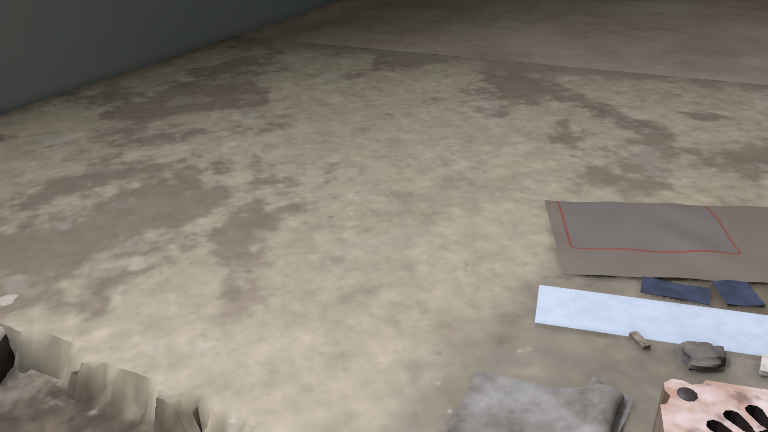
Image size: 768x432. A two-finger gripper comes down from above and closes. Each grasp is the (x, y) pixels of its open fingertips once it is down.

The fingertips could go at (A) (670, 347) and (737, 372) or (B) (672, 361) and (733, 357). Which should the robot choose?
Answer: B

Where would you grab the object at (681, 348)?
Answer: [[665, 356], [736, 359]]

